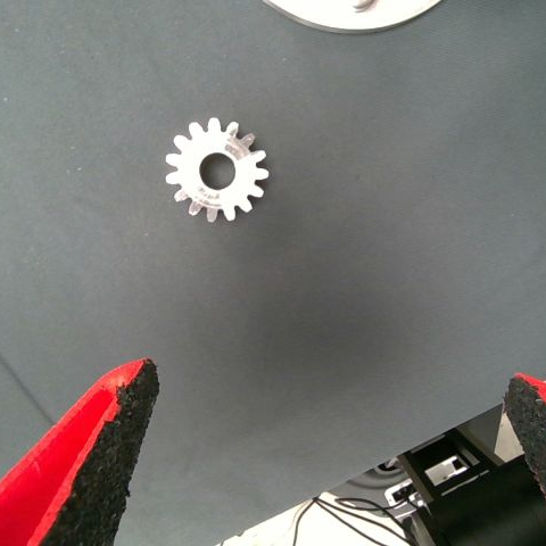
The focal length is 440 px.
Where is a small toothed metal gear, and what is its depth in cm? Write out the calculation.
Position in the image: (214, 141)
Endpoints: (174, 137), (250, 196)
Size in pixels = √((250 - 174)² + (196 - 137)²) = 96 px
Real size ≈ 3.8 cm
Distance = focal length × real size / size in pixels = 440 × 3.8 / 96 = 17.4 cm
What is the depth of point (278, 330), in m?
0.227
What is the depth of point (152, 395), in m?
0.096
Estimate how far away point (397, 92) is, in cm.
20.5
